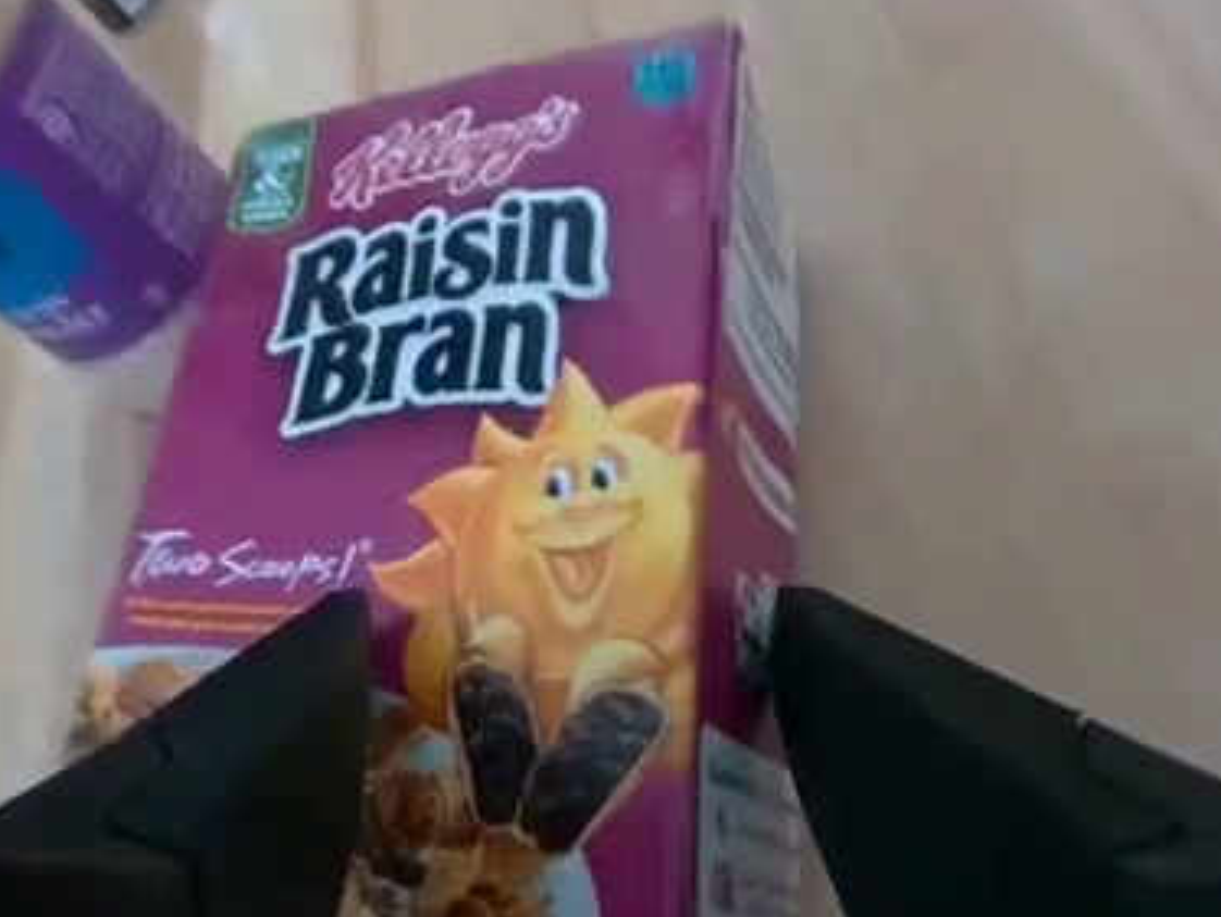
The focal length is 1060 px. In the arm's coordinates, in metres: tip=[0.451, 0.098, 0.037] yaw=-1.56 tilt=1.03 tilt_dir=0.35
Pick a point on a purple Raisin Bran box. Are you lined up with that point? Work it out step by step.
Purple Raisin Bran box: pixel (510, 478)
Spot straight below the gripper: (566, 626)
Gap right in the image ≈ 0.001 m
Gap up in the image ≈ 0.011 m
Image right, in the arm's axes = (cos(yaw), sin(yaw)) = (cos(-1.56), sin(-1.56)) = (0.011, -1.000)
Image up, in the arm's axes = (-sin(yaw), cos(yaw)) = (1.000, 0.011)
Move = gap right * image right + gap up * image up = 0.001 * (0.011, -1.000) + 0.011 * (1.000, 0.011) = (0.011, -0.001) m
New position = tip + move = (0.451, 0.098) + (0.011, -0.001) = (0.462, 0.097) m
Length of the move = sqrt(0.011^2 + (-0.001)^2) = 0.011 m
Lined up (within 0.02 m)? 0.011 < 0.02, so yes
